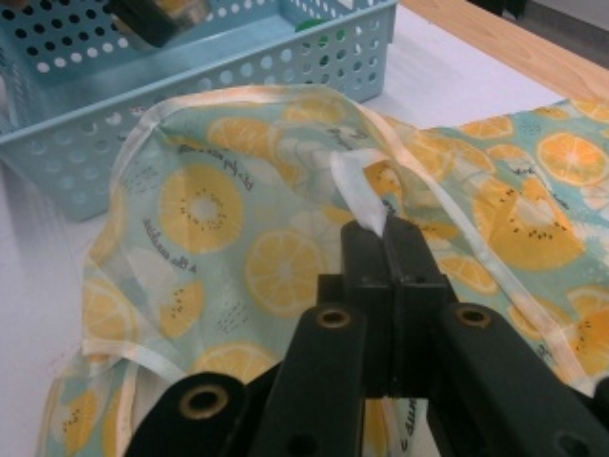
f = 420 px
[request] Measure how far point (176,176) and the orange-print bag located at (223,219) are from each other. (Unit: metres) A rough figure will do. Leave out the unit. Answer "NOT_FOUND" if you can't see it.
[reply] 0.03
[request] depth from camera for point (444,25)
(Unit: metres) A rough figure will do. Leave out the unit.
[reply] 0.46
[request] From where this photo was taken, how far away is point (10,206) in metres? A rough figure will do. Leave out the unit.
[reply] 0.33
